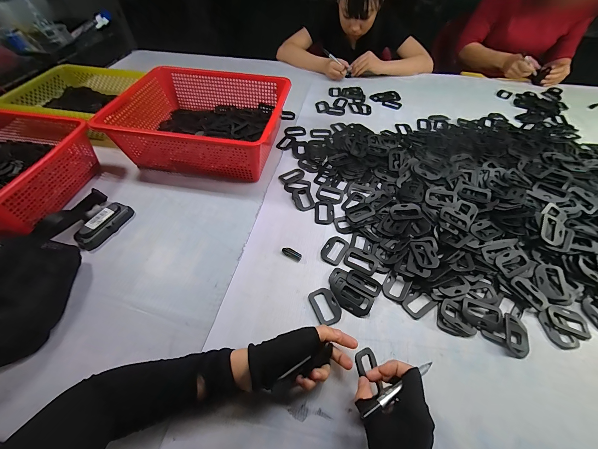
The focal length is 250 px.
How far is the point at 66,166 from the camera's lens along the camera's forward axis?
0.53m

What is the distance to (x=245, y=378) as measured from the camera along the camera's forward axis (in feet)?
1.00

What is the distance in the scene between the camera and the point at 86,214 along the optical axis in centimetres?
52.8

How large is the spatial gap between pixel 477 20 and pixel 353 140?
1016 millimetres

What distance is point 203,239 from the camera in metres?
0.51

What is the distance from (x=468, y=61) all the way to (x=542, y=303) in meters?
1.12

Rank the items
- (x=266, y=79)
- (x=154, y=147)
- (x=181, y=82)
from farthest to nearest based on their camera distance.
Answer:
1. (x=181, y=82)
2. (x=266, y=79)
3. (x=154, y=147)

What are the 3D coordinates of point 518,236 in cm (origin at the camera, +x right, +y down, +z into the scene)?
(43.0, 2.3, 49.8)

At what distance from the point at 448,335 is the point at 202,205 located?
530 millimetres

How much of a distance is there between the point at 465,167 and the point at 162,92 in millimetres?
830

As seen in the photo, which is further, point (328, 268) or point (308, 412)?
point (328, 268)

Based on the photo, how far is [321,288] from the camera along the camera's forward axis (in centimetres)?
44.6

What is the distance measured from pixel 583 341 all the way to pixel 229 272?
1.929 ft

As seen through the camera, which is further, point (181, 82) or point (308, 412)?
point (181, 82)

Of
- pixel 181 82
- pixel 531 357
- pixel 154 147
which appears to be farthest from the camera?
pixel 181 82

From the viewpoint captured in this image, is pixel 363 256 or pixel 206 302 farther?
pixel 363 256

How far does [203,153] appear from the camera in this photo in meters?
0.55

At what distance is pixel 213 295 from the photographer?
0.43 meters

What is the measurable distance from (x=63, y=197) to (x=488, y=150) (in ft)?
3.29

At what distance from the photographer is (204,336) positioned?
15.58 inches

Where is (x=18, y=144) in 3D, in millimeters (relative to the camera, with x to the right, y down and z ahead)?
(-677, -194, 616)

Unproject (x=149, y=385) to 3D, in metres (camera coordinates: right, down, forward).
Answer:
(-0.192, 0.207, 0.327)

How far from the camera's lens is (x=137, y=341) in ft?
1.30
